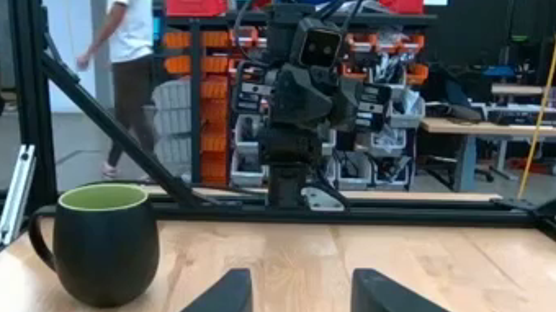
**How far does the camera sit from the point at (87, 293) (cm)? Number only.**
47.7

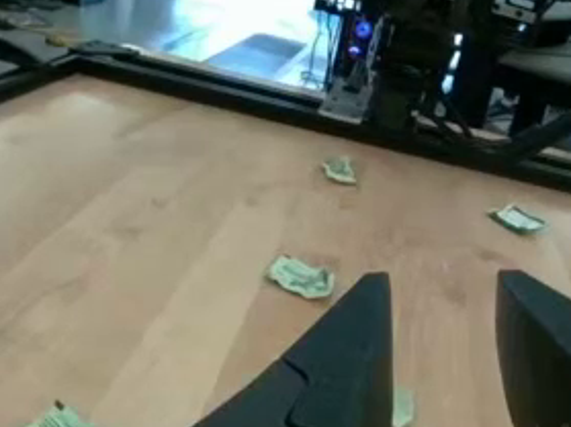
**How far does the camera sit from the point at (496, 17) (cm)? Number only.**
55.4

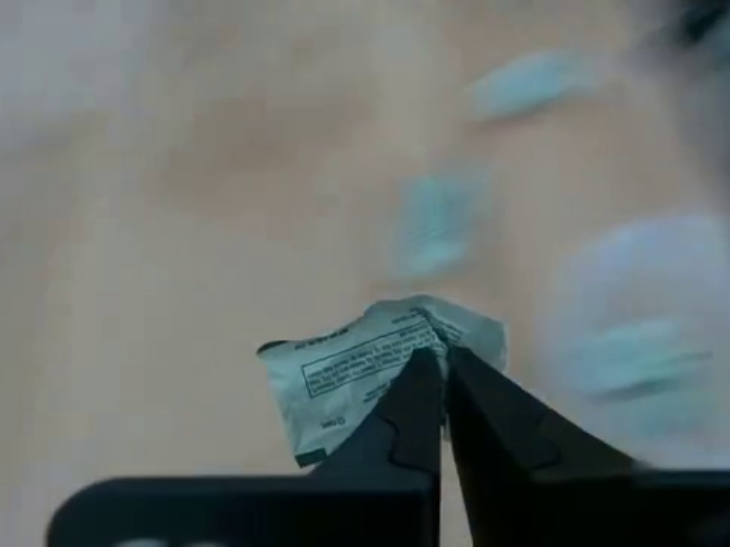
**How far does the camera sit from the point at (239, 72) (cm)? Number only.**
28.0

